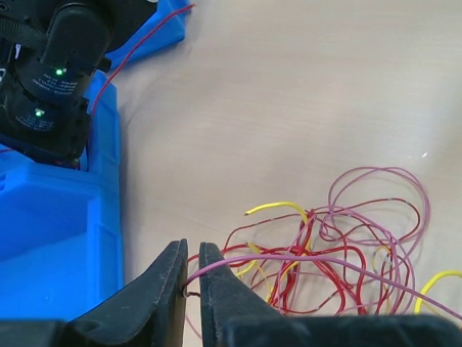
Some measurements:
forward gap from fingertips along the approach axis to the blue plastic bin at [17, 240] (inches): 6.5
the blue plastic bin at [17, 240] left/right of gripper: left
